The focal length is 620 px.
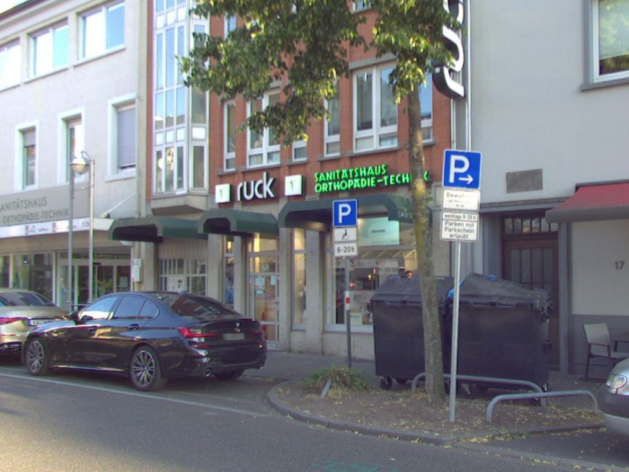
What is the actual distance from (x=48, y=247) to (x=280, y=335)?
28.9 feet

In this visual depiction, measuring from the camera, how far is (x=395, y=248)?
39.1ft

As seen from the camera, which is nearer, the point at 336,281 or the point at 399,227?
the point at 399,227

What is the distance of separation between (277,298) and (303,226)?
86.4 inches

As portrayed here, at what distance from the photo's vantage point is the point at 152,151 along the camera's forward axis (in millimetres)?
16022

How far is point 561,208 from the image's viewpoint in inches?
393

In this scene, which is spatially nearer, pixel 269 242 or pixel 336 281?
pixel 336 281

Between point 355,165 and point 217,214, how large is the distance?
118 inches

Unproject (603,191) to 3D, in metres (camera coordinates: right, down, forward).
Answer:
(4.33, -0.65, 8.94)

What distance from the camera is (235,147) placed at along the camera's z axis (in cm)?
1453

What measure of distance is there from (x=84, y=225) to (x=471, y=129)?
10006 mm

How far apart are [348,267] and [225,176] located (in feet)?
18.5

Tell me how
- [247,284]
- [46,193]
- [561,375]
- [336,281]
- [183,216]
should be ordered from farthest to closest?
1. [46,193]
2. [183,216]
3. [247,284]
4. [336,281]
5. [561,375]

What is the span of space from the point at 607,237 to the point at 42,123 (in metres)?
17.0

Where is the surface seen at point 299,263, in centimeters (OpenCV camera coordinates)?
(-31, 59, 1371)

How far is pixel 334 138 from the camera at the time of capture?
42.8 ft

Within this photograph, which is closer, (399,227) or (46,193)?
(399,227)

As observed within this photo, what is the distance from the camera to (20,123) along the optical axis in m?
20.8

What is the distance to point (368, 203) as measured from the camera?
10.6 meters

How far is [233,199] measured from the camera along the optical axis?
47.7 feet

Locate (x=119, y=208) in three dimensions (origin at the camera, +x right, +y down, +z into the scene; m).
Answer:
(-5.20, -0.70, 17.26)

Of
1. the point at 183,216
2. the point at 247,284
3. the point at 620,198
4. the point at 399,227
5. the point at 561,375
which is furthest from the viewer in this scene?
the point at 183,216

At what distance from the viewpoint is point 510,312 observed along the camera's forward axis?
25.0 ft
